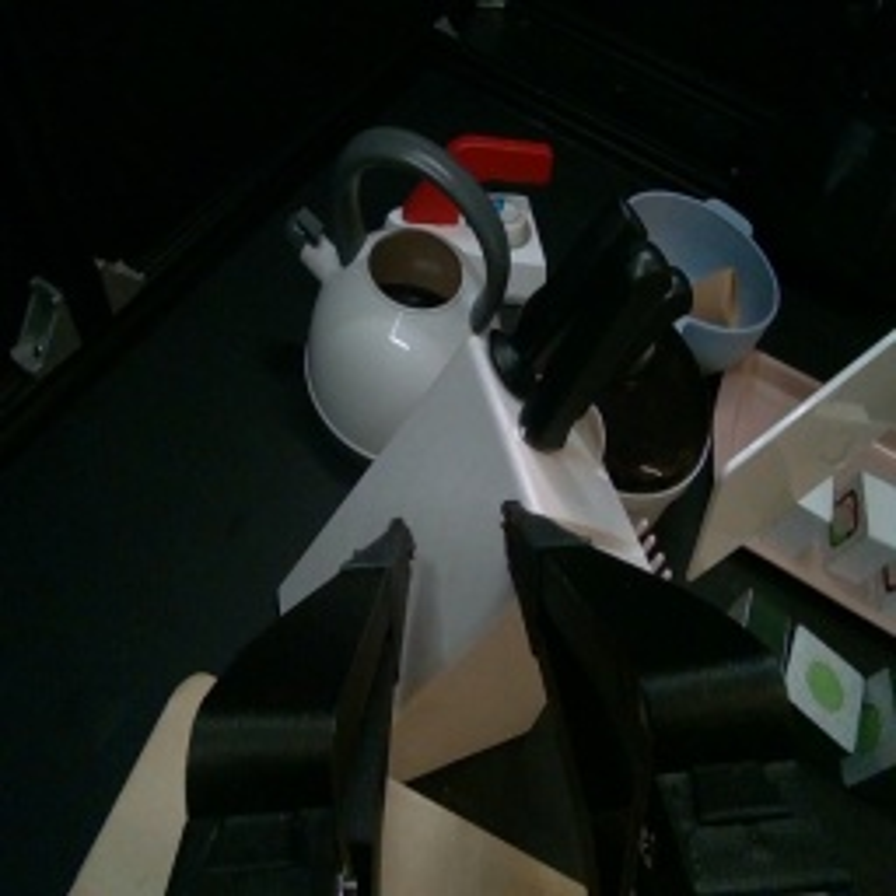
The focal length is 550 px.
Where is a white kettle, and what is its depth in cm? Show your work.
Position in the image: (386, 320)
Edge pixels: (306, 365), (467, 176)
Apparent size = √((467 - 306)² + (365 - 176)²) = 248 px
Physical size ≈ 12.7 cm
Distance from the camera = focal length × physical size / apparent size = 550 × 12.7 / 248 = 28.2 cm
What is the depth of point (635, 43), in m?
0.623
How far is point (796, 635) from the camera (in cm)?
28.4
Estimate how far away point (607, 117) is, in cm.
54.3
